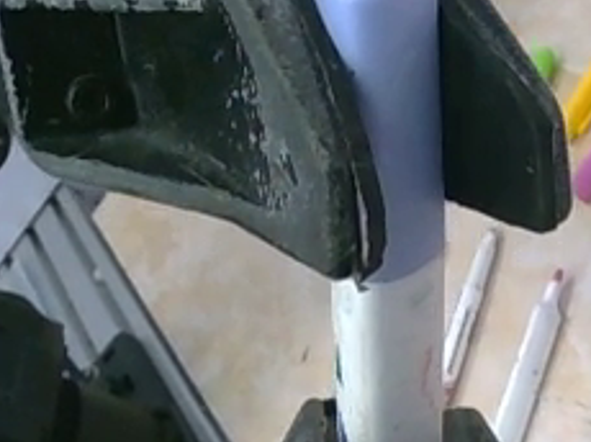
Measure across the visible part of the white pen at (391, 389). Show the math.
Real span ≈ 1.2 cm
Edges: (337, 392), (442, 388)
Span in the image = √((442 - 337)² + (392 - 388)²) = 105 px
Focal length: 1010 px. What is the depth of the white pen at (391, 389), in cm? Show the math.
Distance = focal length · real span / span in the image = 1010 · 1.2 / 105 = 11.5 cm
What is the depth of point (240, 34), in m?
0.097
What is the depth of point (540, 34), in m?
0.499
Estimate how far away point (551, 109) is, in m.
0.096
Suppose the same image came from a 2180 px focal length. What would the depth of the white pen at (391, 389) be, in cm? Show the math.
Distance = focal length · real span / span in the image = 2180 · 1.2 / 105 = 24.9 cm
